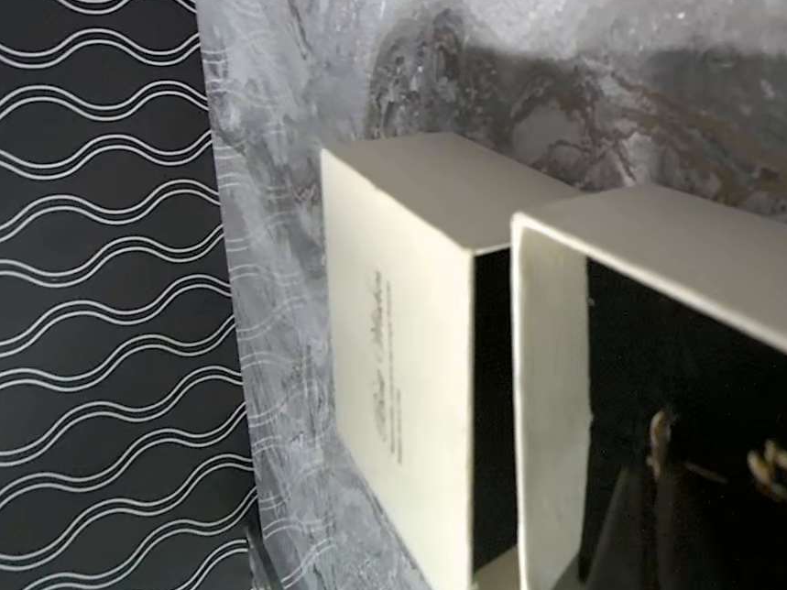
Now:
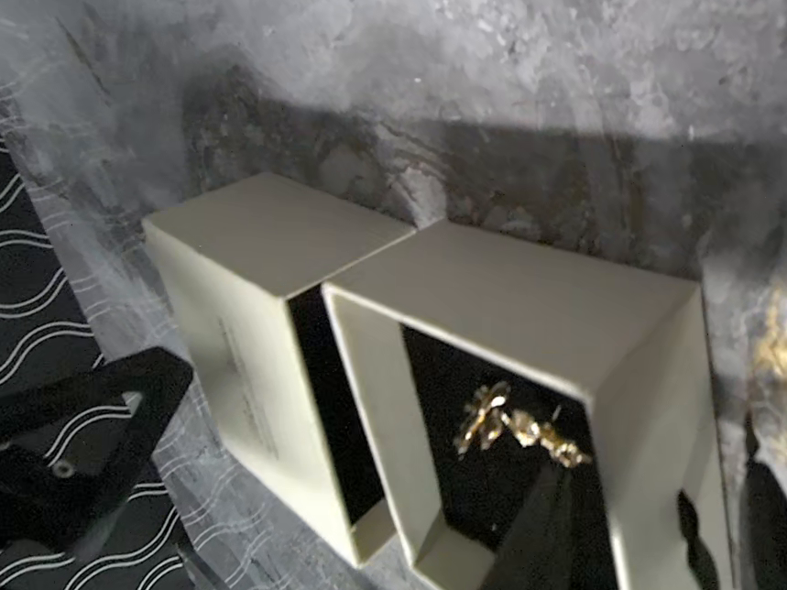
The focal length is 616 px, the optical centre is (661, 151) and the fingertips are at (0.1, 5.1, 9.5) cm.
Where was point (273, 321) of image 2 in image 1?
[448, 280]
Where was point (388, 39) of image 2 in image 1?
out of view
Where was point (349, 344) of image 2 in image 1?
[524, 305]
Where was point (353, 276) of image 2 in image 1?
[549, 215]
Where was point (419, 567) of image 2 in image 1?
out of view
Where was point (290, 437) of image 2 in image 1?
[426, 440]
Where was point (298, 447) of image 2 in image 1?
[433, 455]
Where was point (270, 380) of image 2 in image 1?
[421, 359]
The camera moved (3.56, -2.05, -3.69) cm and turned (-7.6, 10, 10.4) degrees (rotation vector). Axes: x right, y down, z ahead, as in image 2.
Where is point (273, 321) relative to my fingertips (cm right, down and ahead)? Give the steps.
In image 1: (448, 280)
Lens distortion: small
Without the rotation = (448, 280) rotated by (7.6, -10, -10.4) degrees = (348, 251)
Shift in x = 348 − 273 = 75 px
Pixels from centre = 348 − 661 = -313 px
Depth = (focal length × move right − pixels from centre × move ahead) ÷ shift = (616 × 3.56 − (-313) × (-3.69)) ÷ 75 = (2192.96 − 1154.97) ÷ 75 = 1037.99 ÷ 75 = 13.8 cm
Right of the camera ≈ -8.7 cm
Down from the camera ≈ 3.6 cm
Offset = (right, down, depth) − fingertips = (-8.7, 3.6, 13.8) − (0.1, 5.1, 9.5) = (-8.8, -1.5, 4.3) cm
Is that point where the fingertips would close? no
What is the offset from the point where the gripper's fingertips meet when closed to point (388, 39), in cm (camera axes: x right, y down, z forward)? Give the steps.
In image 1: out of view, so can't triangulate
Depth by eye ≈ 14.3 cm
Right of the camera ≈ -6.3 cm
Down from the camera ≈ -2.4 cm
Offset = (right, down, depth) − fingertips = (-6.3, -2.4, 14.3) − (0.1, 5.1, 9.5) = (-6.4, -7.5, 4.8) cm
Is that point where the fingertips would close? no
